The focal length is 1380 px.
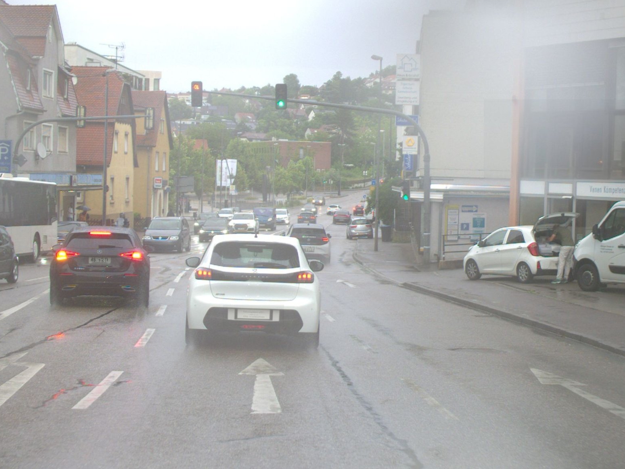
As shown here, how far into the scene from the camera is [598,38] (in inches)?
1486

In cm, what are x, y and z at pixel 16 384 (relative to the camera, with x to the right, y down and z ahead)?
(-275, 138, 1288)

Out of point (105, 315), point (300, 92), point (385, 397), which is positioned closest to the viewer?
point (385, 397)

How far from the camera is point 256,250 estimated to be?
16.6 m

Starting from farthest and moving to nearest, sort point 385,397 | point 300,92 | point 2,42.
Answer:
point 2,42
point 300,92
point 385,397

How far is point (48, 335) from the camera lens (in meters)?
18.5

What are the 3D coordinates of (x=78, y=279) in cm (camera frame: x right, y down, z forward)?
(-409, 78, 2413)

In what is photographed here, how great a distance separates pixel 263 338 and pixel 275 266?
0.90 m

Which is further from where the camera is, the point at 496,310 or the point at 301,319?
the point at 496,310

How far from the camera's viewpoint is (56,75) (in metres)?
71.5

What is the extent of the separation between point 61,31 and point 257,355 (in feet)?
193

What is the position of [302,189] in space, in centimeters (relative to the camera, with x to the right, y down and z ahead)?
(-12, -53, 1652)

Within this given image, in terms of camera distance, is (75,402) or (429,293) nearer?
(75,402)

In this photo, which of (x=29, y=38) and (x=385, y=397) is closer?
(x=385, y=397)

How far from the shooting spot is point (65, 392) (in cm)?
1246

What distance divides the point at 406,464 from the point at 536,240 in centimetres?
2721

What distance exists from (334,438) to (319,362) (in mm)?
6103

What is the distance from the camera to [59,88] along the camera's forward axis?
72.9 meters

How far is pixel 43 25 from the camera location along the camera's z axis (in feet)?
233

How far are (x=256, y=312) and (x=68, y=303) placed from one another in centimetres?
879

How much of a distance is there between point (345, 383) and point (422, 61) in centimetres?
4790

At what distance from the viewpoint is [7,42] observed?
6696cm

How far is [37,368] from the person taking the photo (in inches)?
564
